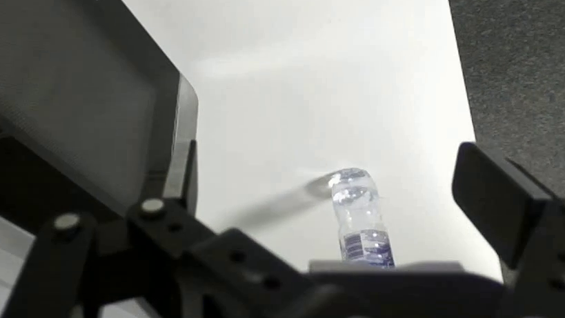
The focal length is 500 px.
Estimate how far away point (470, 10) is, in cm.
159.3
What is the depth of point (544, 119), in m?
2.00
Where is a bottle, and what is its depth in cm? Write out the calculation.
Position in the image: (364, 242)
Edge pixels: (339, 224), (380, 215)
Span in pixels = √((380 − 339)² + (224 − 215)²) = 42 px
Real span ≈ 6.2 cm
Distance = focal length × real span / span in pixels = 500 × 6.2 / 42 = 73.8 cm
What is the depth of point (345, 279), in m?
0.10
